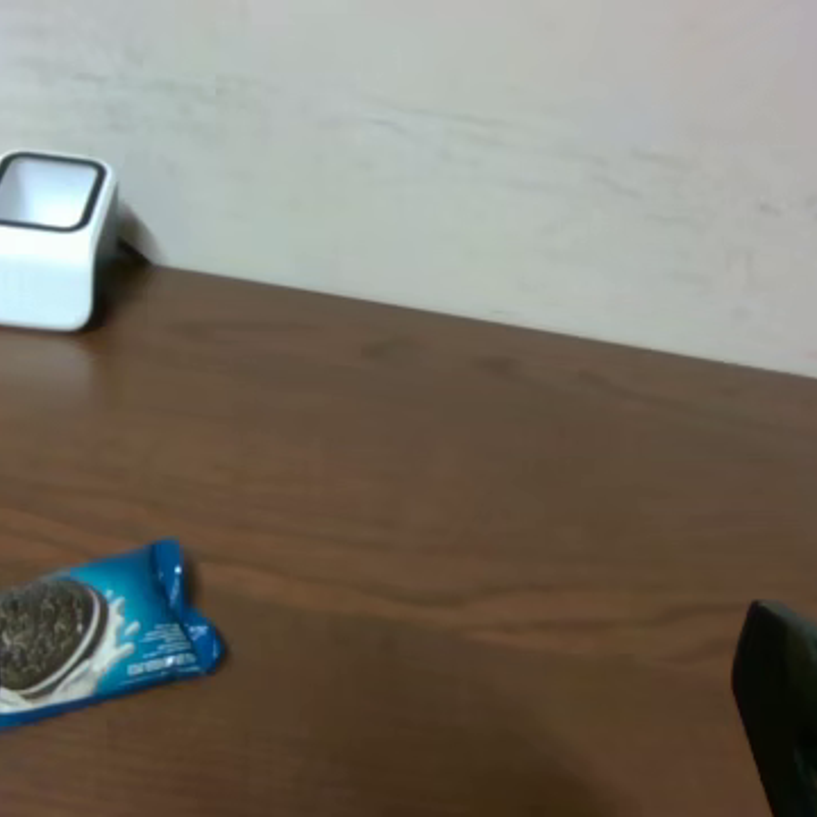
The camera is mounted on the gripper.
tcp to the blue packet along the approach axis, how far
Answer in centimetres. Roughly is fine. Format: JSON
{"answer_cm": 13}
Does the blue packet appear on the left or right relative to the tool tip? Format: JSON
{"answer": "left"}
